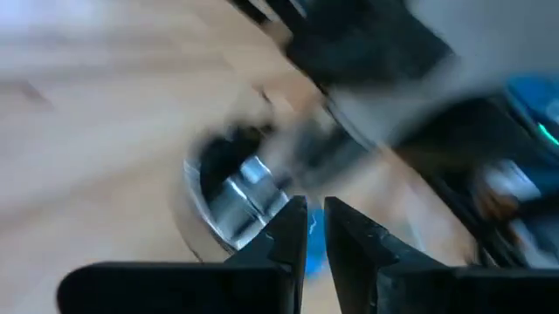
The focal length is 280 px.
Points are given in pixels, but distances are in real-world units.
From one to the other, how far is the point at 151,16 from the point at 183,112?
17.5cm

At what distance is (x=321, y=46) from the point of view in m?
0.115

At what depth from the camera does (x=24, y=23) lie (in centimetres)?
26.8

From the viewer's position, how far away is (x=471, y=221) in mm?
576

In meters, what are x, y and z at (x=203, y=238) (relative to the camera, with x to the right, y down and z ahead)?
(-0.069, 0.069, 0.247)

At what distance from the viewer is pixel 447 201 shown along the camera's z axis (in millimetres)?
588

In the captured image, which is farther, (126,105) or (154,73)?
(154,73)

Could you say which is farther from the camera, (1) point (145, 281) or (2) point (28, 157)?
(2) point (28, 157)

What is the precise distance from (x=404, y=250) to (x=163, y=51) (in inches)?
15.03

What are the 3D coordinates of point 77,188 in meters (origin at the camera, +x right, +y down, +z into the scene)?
(-0.155, 0.022, 0.213)

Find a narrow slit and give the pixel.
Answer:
[315,235]

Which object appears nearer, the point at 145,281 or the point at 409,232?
the point at 145,281

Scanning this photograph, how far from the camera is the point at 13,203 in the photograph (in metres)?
0.185

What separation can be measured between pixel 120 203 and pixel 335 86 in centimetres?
19.8

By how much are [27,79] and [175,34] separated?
20.5 centimetres

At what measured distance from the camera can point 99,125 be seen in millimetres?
252

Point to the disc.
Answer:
(233, 202)

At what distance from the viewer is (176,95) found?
33.0 cm

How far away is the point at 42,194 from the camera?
197mm
